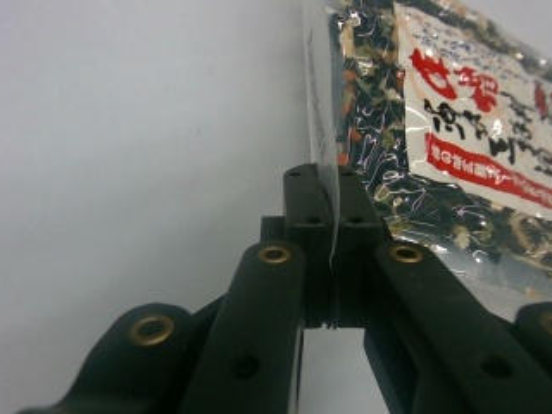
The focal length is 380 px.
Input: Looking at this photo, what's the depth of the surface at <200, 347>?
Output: About 63mm from the camera.
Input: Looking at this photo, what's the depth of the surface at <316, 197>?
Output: About 96mm from the camera.
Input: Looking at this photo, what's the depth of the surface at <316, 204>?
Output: About 92mm from the camera.
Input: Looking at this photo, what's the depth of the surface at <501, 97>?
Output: About 165mm from the camera.
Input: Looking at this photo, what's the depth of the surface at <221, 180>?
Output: About 130mm from the camera.
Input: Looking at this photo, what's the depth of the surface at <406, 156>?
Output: About 134mm from the camera.
